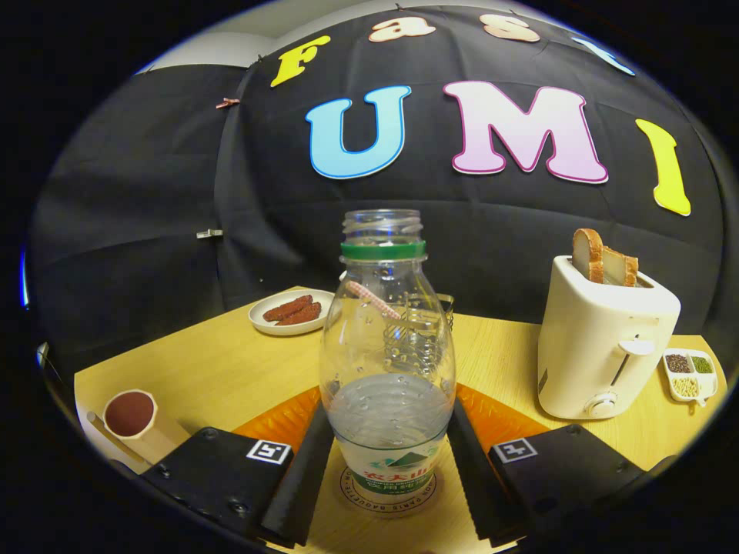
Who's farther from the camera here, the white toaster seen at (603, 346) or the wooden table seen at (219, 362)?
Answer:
the wooden table
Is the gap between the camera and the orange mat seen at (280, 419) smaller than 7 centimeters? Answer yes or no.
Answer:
no
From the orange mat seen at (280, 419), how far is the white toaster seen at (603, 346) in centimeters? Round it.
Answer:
around 24 centimeters
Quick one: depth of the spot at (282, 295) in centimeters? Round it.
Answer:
around 62 centimeters
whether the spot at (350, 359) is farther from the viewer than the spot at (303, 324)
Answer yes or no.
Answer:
no
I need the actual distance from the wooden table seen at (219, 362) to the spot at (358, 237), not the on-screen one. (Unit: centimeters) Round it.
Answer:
around 41 centimeters
